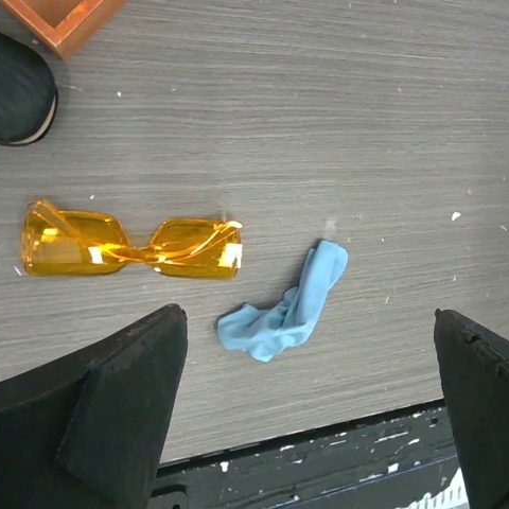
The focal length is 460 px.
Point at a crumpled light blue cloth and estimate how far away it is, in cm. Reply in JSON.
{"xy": [292, 308], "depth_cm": 37.1}
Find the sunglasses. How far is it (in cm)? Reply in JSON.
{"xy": [92, 242], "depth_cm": 31.0}
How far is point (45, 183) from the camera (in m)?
0.30
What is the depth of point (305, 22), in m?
0.35
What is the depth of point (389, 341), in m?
0.44
